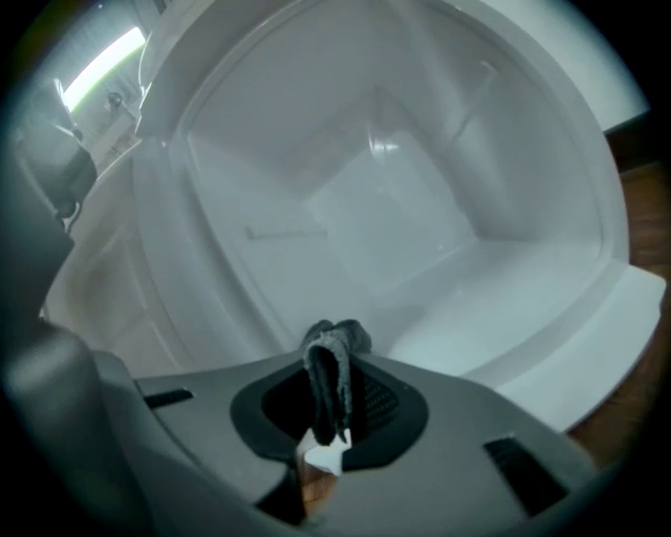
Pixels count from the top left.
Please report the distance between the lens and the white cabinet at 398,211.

about 20 cm

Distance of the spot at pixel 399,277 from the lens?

about 22 cm

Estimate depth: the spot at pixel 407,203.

about 20 cm

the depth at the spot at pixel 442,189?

about 18 cm

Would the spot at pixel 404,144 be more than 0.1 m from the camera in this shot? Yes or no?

yes

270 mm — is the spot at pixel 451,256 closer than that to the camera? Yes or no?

yes

